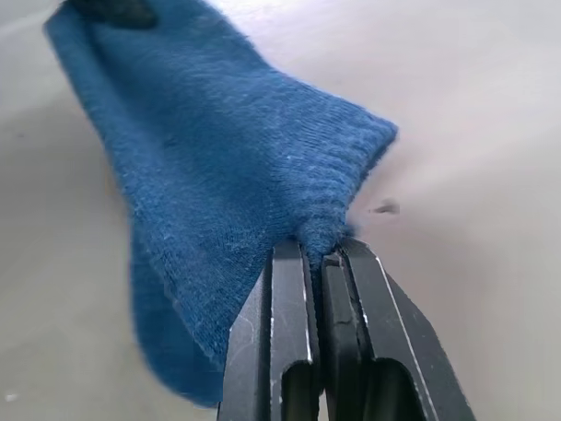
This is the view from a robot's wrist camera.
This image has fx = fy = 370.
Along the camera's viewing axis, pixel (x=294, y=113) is 0.123 m out.
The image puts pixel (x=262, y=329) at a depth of 0.063 m.
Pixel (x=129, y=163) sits 0.139 m from the camera.
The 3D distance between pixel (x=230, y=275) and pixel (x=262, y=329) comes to 0.042 m.
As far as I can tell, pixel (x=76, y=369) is 0.124 m from the camera.
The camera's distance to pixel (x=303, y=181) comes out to 0.103 m.
